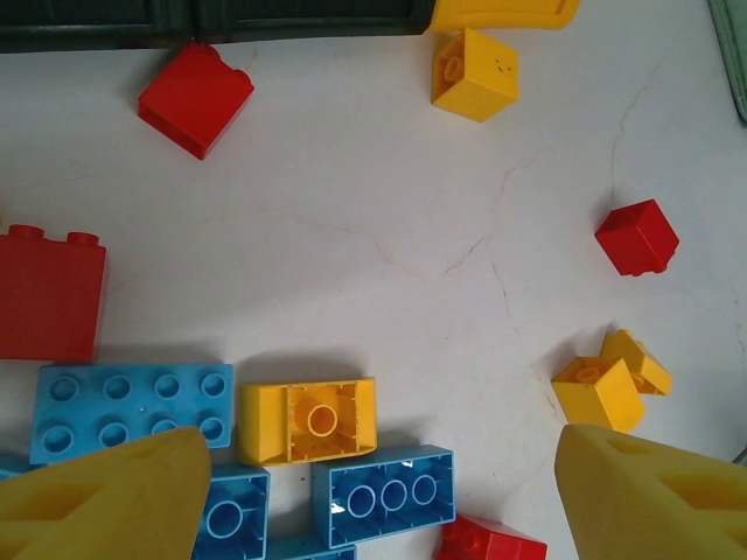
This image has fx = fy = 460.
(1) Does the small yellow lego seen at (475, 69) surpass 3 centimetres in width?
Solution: Yes.
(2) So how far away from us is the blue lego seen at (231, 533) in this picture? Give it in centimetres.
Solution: Approximately 16.8 centimetres.
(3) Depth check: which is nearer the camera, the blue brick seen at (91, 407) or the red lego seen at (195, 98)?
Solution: The blue brick.
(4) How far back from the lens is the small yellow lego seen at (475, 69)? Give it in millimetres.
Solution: Approximately 248 millimetres.
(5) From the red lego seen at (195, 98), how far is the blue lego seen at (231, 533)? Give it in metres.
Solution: Approximately 0.173 metres.
